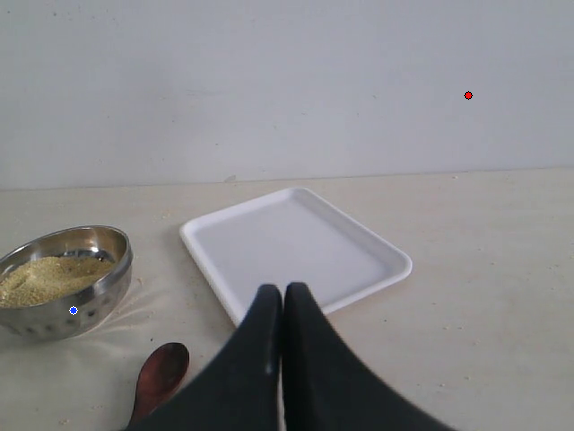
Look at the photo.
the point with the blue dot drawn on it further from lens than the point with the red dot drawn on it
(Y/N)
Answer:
N
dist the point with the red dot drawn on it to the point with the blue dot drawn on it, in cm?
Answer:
53.7
